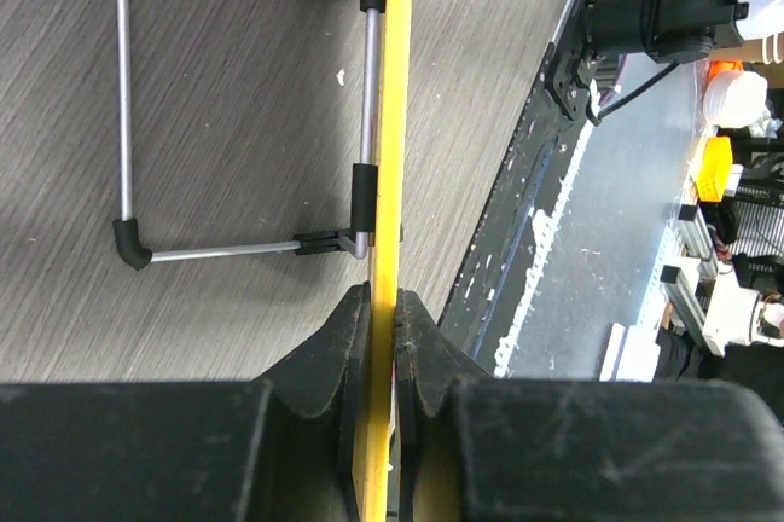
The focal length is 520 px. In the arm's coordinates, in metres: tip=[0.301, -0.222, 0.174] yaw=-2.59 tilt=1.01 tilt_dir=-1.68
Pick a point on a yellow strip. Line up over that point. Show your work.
Yellow strip: at (389, 222)
Where the gripper would land: (159, 238)
Offset right in the image ≈ -0.013 m, ignoring height (the point only appears right of the landing spot because of the viewpoint)
Offset up in the image ≈ 0.023 m
Image right, in the arm's axes = (cos(yaw), sin(yaw)) = (cos(-2.59), sin(-2.59)) = (-0.852, -0.524)
Image up, in the arm's axes = (-sin(yaw), cos(yaw)) = (0.524, -0.852)
Move = offset right × image right + offset up × image up = -0.013 × (-0.852, -0.524) + 0.023 × (0.524, -0.852) = (0.023, -0.013) m
Target = tip + move = (0.301, -0.222) + (0.023, -0.013) = (0.324, -0.235) m
Distance to move = √(0.023² + (-0.013)²) = 0.026 m
Lined up already (within 0.02 m)? 0.026 ≥ 0.02, so no
